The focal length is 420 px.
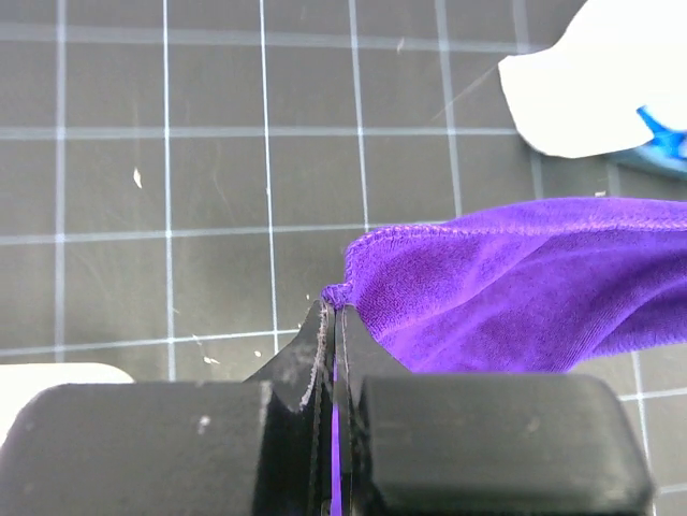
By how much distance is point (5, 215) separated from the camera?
41.1cm

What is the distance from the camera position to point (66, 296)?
1.352ft

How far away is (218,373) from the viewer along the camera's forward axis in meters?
0.427

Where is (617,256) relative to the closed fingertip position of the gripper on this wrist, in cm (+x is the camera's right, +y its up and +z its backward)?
(13.2, 2.0, -4.7)

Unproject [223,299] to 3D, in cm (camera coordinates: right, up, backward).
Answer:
(-12.5, -4.0, -43.5)

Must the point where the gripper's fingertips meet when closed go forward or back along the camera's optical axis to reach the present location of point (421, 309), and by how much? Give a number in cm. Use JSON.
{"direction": "forward", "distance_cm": 3.2}

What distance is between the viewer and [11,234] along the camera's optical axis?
41.0cm

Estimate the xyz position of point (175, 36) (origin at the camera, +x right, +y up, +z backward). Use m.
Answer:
(-0.185, 0.245, -0.457)

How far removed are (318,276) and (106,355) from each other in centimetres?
22.4

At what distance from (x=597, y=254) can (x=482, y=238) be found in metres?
0.062

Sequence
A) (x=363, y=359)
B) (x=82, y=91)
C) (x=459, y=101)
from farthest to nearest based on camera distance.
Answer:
(x=459, y=101) > (x=82, y=91) > (x=363, y=359)

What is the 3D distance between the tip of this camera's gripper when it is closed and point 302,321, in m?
0.302

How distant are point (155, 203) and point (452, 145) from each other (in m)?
0.336

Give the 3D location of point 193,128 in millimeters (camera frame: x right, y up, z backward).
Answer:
(-161, 141, -449)

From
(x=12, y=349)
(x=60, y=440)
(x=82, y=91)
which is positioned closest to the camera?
(x=60, y=440)

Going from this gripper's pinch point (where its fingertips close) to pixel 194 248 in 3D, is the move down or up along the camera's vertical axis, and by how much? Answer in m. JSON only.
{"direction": "up", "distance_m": 0.030}

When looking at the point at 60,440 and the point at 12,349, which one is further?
the point at 12,349

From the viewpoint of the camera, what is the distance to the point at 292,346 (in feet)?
0.330

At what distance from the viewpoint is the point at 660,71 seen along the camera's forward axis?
44.5cm

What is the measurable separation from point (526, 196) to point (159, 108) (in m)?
0.427

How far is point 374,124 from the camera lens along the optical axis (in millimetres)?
481

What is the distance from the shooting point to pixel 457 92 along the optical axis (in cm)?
50.1

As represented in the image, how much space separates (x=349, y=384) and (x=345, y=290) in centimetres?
7.6

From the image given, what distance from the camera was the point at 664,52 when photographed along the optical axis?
0.444m

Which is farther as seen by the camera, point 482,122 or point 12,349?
point 482,122

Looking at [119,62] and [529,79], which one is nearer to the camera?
[119,62]
